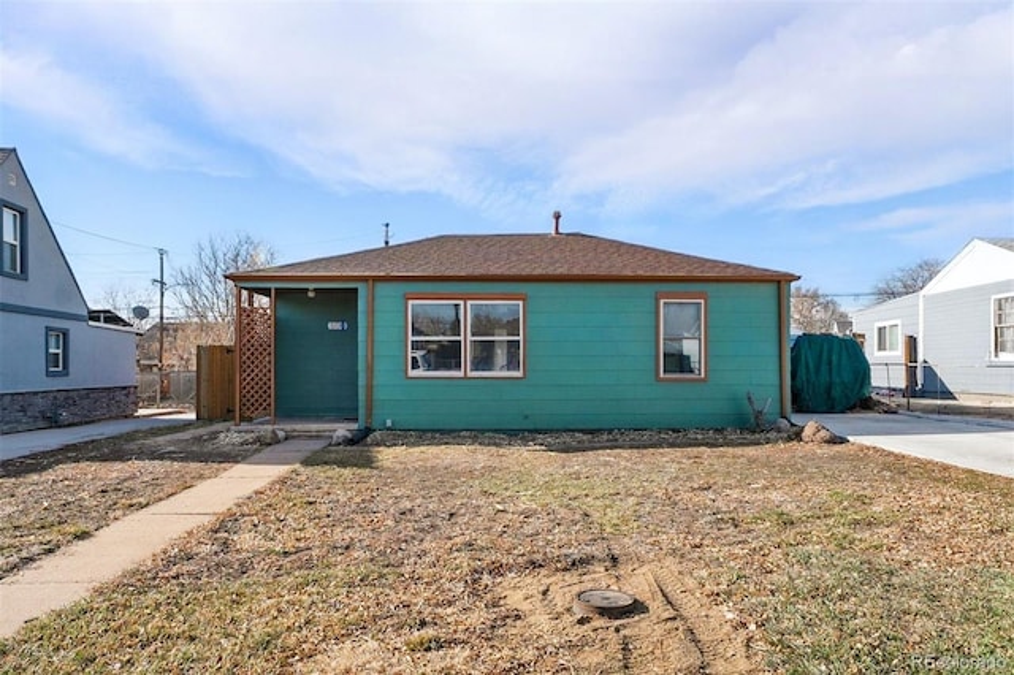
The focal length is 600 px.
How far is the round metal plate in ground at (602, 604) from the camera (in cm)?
315.5
